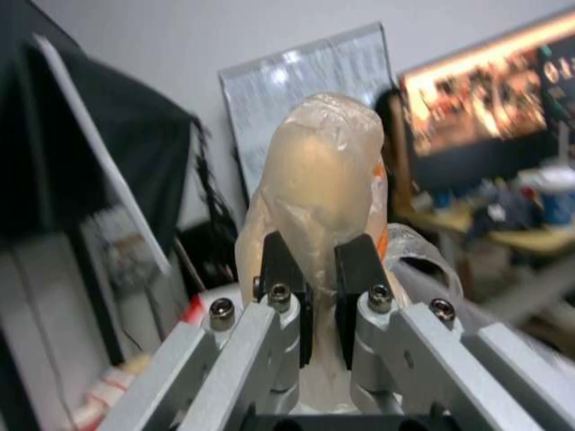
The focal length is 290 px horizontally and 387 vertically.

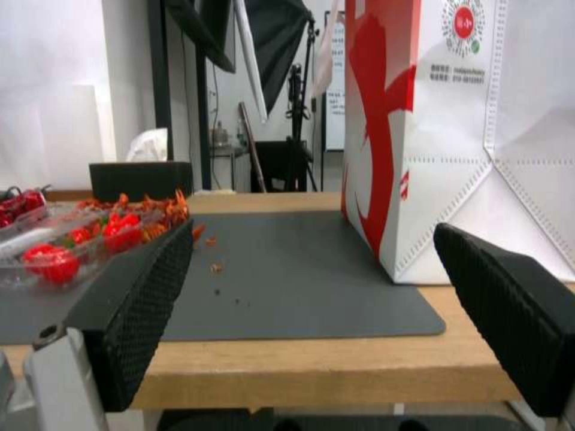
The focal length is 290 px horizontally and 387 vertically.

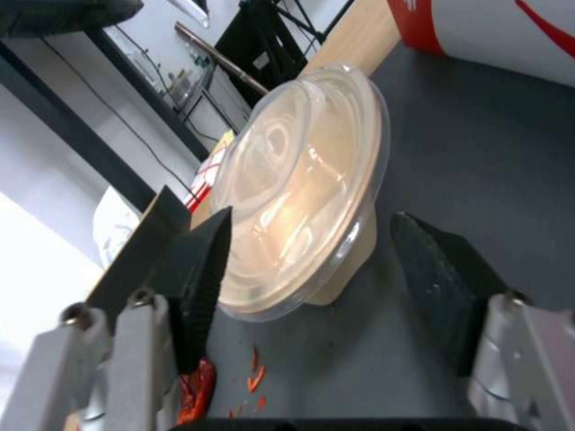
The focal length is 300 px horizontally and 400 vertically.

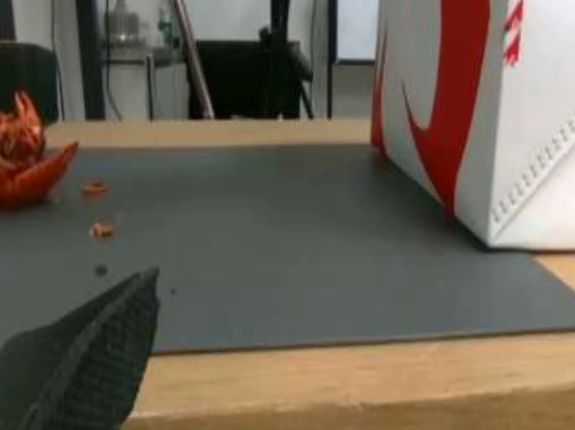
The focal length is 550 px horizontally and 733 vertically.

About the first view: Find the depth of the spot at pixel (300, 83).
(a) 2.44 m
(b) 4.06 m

a

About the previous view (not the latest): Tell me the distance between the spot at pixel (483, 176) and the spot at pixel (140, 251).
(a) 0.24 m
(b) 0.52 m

b

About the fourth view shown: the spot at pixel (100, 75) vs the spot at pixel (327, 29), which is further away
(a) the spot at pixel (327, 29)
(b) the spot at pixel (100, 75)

a

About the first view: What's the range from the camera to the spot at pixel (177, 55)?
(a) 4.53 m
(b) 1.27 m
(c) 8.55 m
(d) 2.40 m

d

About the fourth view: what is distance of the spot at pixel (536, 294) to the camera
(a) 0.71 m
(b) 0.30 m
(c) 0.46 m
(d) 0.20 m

d

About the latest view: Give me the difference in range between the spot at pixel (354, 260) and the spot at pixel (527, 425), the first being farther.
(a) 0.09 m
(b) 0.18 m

a

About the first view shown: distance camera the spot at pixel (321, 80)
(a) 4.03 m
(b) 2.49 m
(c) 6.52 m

b

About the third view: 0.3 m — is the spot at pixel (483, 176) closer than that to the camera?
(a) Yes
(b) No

a

